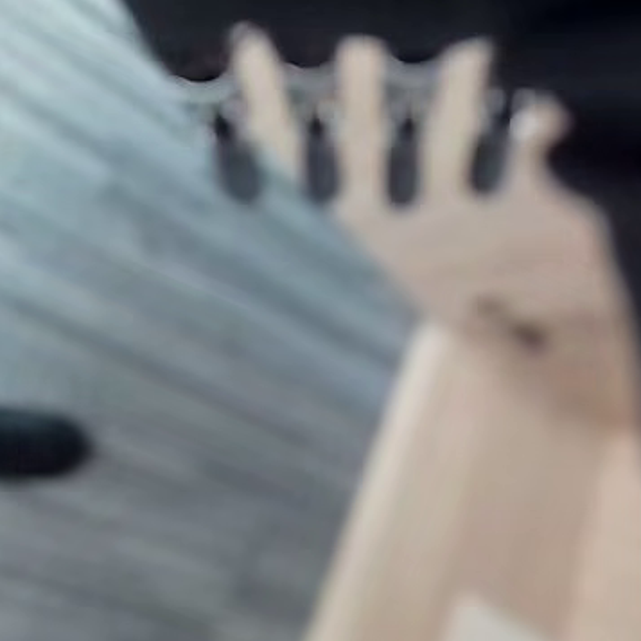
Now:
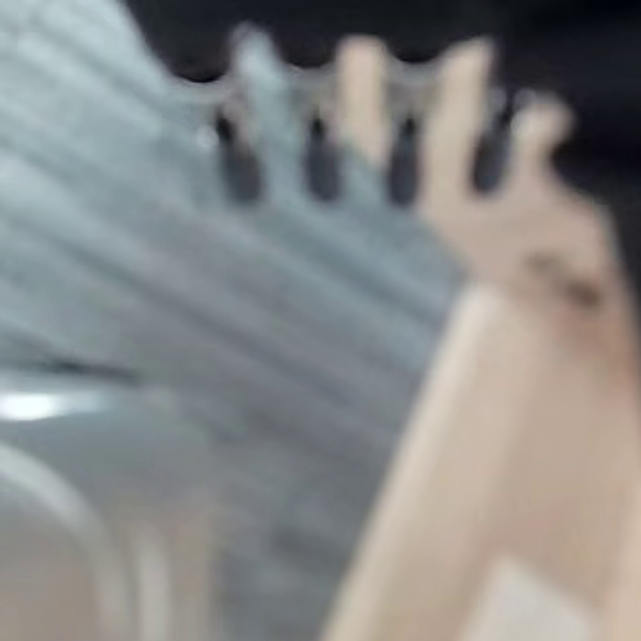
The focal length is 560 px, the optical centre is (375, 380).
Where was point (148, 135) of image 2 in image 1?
[94, 182]
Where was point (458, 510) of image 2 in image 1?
[419, 551]
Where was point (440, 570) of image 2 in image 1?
[403, 612]
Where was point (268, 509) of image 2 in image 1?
[226, 560]
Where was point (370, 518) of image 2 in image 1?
[331, 562]
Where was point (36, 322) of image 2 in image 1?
out of view
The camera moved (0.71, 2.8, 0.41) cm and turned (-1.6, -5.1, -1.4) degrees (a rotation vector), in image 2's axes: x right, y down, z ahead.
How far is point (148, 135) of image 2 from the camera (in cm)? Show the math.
Match in image 1: (94, 182)
Lens distortion: small
Corrected for the turn = (94, 182) rotated by (1.6, 5.1, 1.4) degrees = (156, 166)
Shift in y = 166 - 135 = 31 px
Pixels from centre = 166 - 380 = -214 px
Depth = (focal length · move down - pixels from centre · move ahead) / shift = (560 · 2.8 - (-214) · 0.41) / 31 = (1568 - (-87.74)) / 31 = 1655.74 / 31 = 53.4 cm
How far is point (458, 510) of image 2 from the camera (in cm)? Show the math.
Match in image 1: (419, 551)
Lens distortion: small
Corrected for the turn = (419, 551) rotated by (1.6, 5.1, 1.4) degrees = (465, 537)
Shift in y = 537 - 510 = 27 px
Pixels from centre = 537 - 380 = 157 px
Depth = (focal length · move down - pixels from centre · move ahead) / shift = (560 · 2.8 - 157 · 0.41) / 27 = (1568 - 64.37) / 27 = 1503.63 / 27 = 55.7 cm
